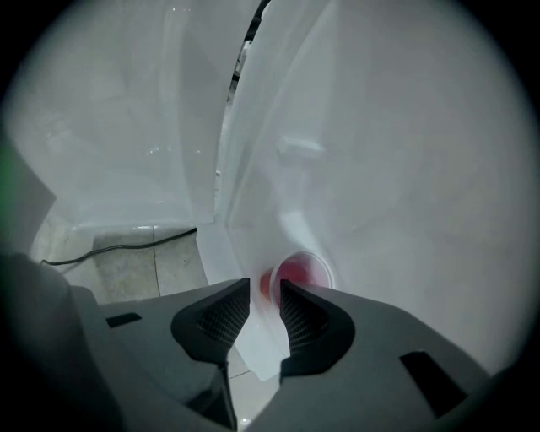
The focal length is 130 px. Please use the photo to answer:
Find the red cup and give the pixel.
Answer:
(297, 273)

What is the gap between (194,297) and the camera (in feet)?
0.215

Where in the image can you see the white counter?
[406, 170]
